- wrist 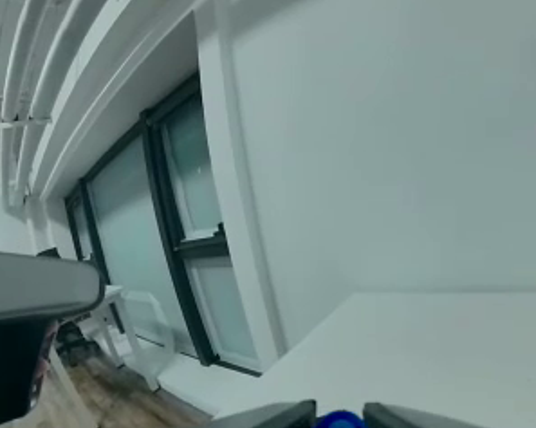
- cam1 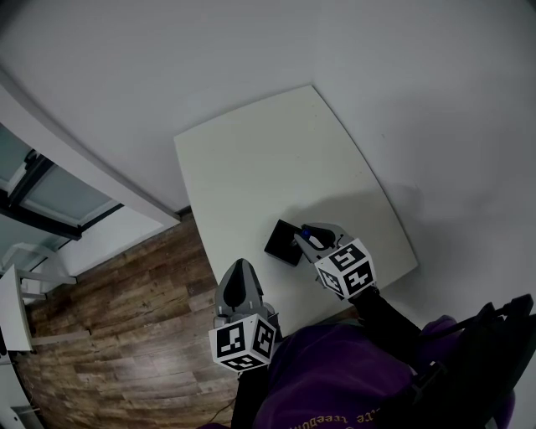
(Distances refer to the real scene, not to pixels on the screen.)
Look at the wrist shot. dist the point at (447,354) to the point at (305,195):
551 mm
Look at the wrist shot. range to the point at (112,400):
1781 mm
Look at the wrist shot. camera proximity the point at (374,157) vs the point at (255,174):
the point at (374,157)
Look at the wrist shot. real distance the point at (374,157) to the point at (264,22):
565 mm
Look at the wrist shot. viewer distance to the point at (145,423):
1458 mm
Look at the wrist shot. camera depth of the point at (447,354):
317 mm
